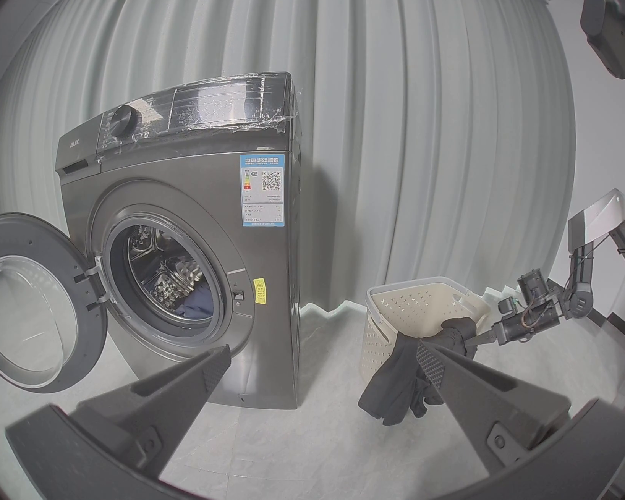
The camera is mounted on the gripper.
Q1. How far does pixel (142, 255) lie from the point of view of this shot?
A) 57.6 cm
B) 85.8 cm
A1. A

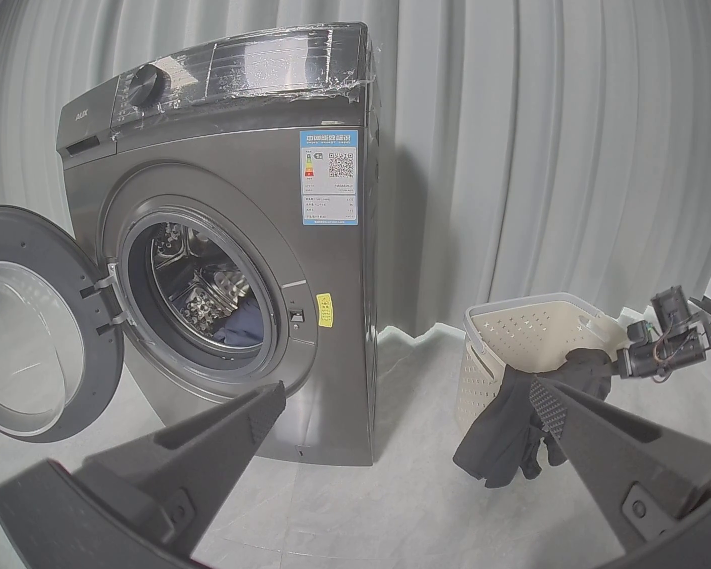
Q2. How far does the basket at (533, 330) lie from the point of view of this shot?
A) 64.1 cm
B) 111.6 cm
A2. A

